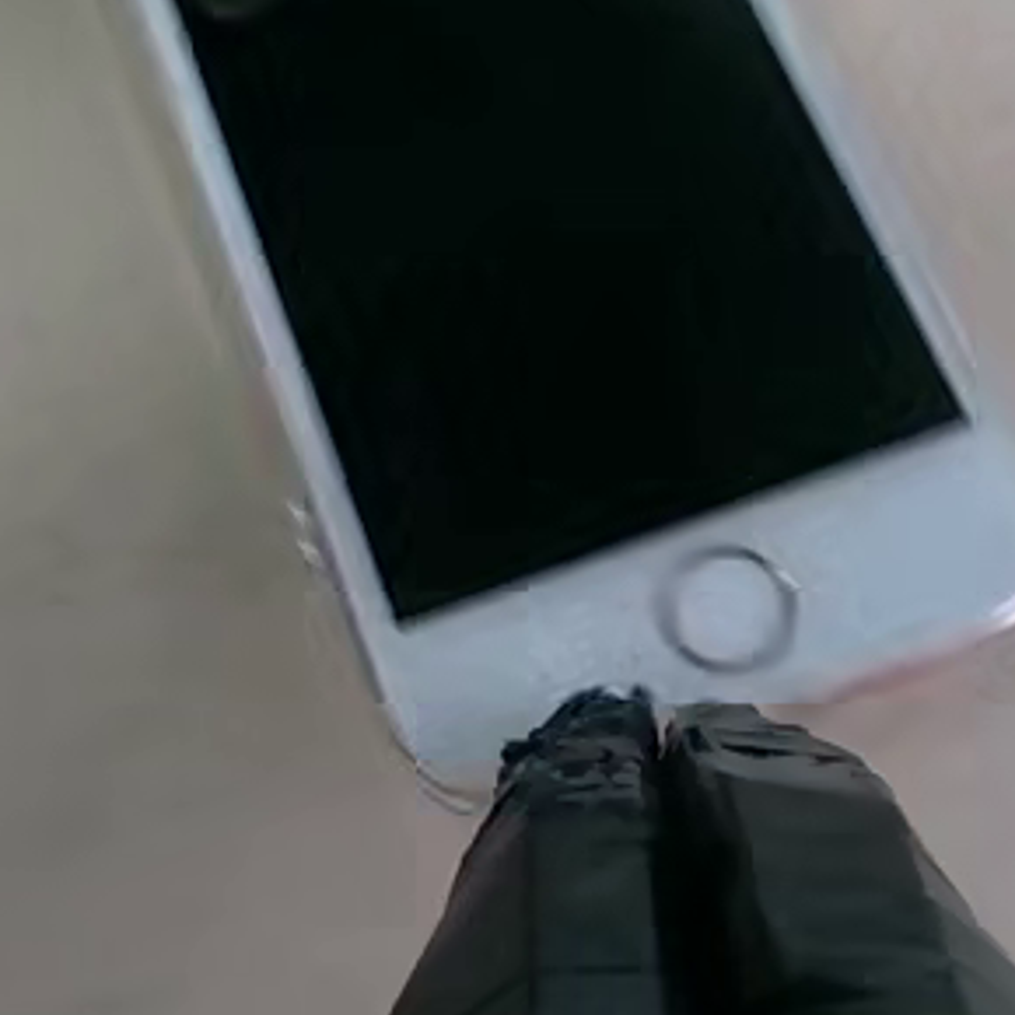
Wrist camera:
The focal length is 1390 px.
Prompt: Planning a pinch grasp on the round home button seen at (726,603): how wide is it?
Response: The round home button seen at (726,603): about 0.012 metres.

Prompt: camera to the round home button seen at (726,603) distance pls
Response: 0.119 metres, roughly.

